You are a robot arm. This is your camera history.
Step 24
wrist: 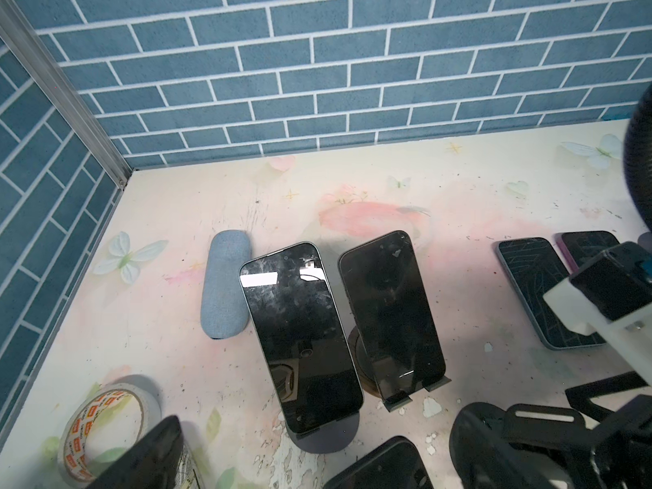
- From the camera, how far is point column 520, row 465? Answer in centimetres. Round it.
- 7 centimetres.
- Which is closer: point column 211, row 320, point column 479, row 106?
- Point column 211, row 320.
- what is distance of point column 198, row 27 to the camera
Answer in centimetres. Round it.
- 45 centimetres.
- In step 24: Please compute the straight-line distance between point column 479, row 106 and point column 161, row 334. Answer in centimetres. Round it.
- 68 centimetres.
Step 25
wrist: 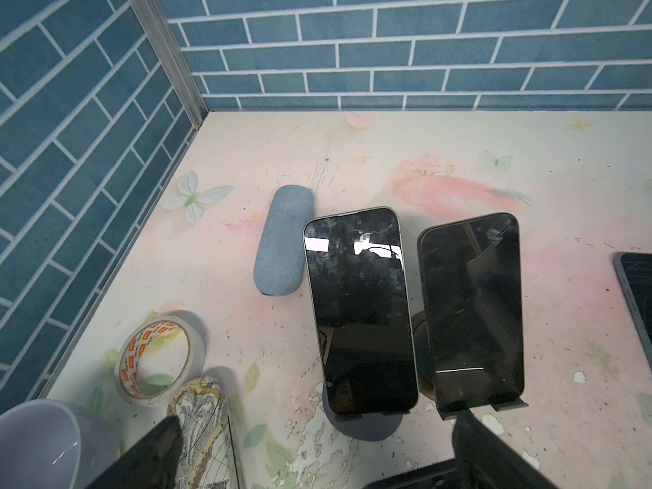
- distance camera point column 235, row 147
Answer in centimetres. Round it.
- 51 centimetres.
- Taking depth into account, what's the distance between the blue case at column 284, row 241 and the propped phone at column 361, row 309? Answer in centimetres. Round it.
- 17 centimetres.
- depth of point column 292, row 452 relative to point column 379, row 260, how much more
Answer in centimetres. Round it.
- 5 centimetres.
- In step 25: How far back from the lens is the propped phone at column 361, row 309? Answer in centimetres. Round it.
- 20 centimetres.
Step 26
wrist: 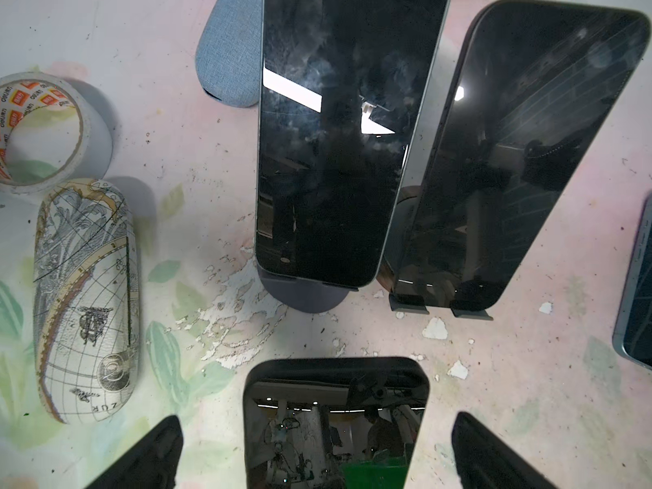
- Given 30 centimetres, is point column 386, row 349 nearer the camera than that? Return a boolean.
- True
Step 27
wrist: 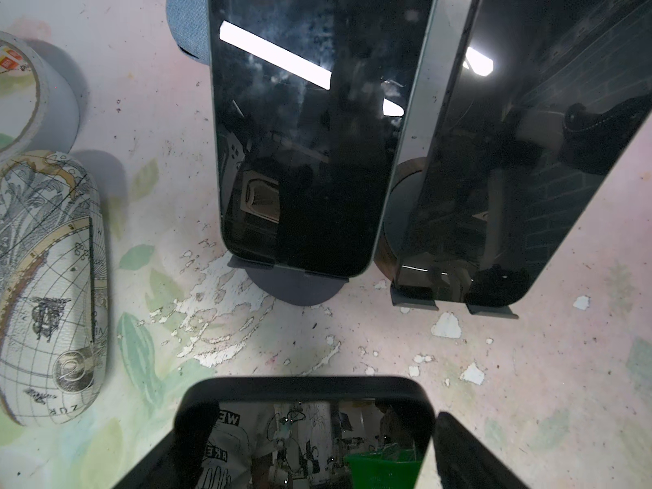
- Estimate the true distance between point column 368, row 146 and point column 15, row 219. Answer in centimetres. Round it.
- 21 centimetres.
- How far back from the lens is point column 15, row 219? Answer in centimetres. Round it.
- 16 centimetres.
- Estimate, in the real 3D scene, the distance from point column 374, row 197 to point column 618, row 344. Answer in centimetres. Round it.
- 23 centimetres.
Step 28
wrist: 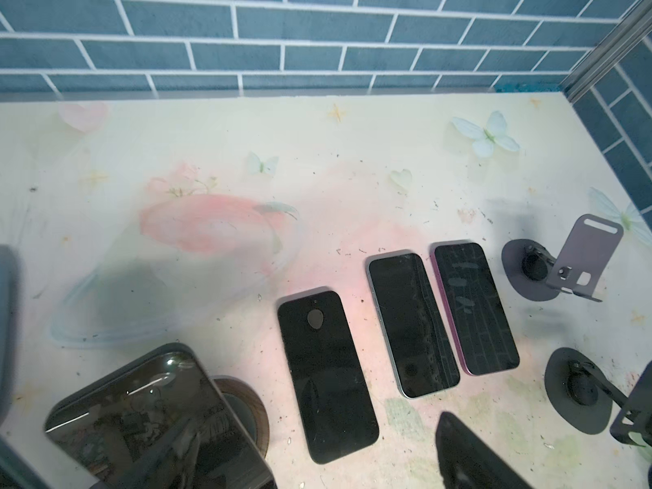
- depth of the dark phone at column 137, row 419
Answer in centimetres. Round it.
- 13 centimetres.
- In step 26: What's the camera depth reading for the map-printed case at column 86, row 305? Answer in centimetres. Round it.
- 17 centimetres.
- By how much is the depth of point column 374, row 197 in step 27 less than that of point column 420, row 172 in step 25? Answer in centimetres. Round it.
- 32 centimetres.
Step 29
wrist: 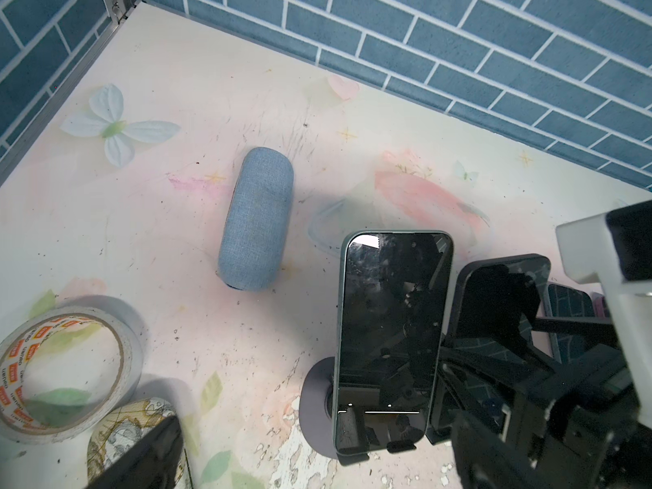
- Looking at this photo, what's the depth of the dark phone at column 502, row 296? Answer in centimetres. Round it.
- 20 centimetres.
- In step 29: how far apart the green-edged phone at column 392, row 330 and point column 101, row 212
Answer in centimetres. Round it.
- 30 centimetres.
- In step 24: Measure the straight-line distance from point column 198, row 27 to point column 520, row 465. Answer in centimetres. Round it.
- 59 centimetres.
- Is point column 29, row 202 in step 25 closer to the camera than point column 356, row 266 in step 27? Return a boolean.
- False
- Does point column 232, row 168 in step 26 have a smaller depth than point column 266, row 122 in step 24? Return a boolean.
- True
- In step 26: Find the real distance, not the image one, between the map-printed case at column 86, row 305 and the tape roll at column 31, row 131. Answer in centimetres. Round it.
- 17 centimetres.
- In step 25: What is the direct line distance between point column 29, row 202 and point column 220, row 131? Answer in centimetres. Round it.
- 31 centimetres.
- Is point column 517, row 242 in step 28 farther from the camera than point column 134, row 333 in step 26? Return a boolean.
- True
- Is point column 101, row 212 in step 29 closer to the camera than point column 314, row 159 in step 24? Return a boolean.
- True
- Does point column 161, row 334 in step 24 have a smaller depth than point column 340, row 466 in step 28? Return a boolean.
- False
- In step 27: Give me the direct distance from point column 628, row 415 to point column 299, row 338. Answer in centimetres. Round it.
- 24 centimetres.
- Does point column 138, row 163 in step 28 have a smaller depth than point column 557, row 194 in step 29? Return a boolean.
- True
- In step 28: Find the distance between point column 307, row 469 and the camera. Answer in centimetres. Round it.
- 24 centimetres.
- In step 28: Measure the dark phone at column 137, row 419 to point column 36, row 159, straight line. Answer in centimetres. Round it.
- 35 centimetres.
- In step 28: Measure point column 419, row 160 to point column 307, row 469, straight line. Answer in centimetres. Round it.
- 39 centimetres.
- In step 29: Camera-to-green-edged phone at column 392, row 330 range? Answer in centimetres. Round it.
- 17 centimetres.
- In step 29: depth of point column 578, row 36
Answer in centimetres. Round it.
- 42 centimetres.
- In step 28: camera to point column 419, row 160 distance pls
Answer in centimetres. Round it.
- 42 centimetres.
